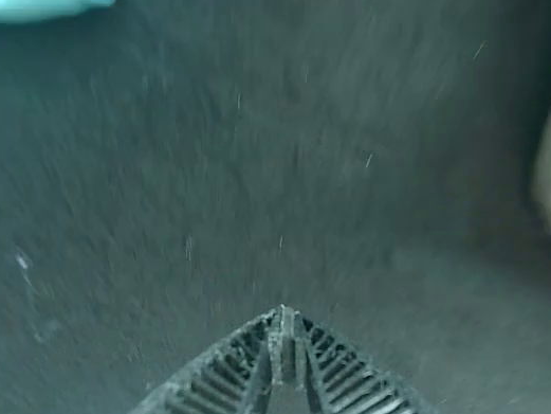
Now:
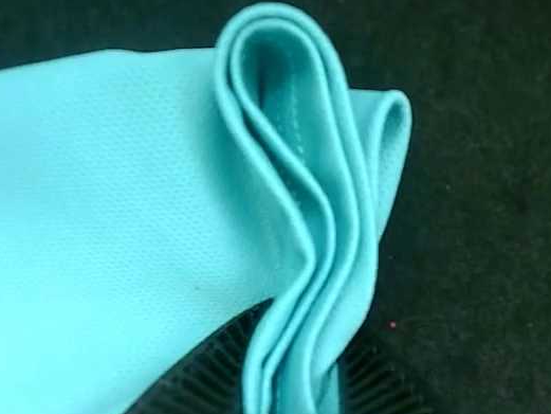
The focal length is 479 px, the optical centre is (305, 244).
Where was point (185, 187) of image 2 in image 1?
out of view
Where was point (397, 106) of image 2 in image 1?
out of view
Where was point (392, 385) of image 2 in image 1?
on the gripper
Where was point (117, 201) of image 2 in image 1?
out of view
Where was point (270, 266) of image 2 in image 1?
out of view
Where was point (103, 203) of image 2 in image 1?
out of view
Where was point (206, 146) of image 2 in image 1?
out of view
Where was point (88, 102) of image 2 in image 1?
out of view
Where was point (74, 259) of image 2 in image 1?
out of view
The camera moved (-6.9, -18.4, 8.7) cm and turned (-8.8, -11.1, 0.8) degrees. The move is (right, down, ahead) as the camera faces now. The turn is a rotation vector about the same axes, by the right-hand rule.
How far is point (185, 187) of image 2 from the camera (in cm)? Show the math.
Same point in image 1: out of view, so can't triangulate
Depth by eye ~ 12.0 cm
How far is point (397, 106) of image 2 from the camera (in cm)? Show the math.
Same point in image 1: out of view, so can't triangulate
Depth by eye ~ 11.4 cm
